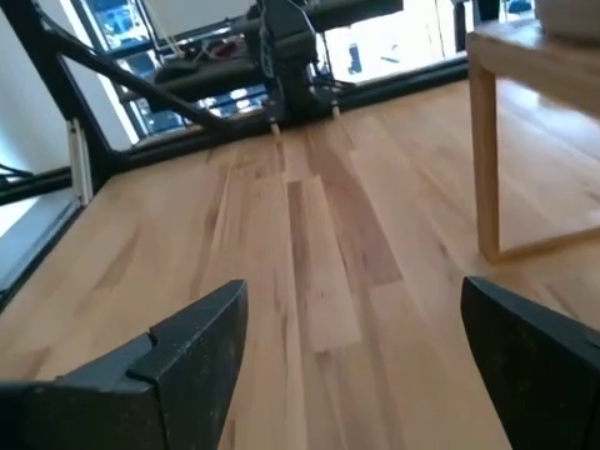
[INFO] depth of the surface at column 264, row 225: 0.45 m
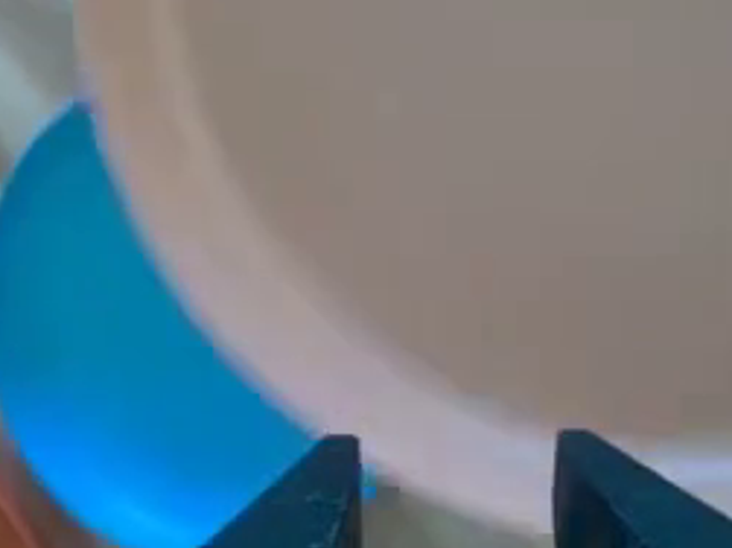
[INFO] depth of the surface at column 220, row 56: 0.17 m
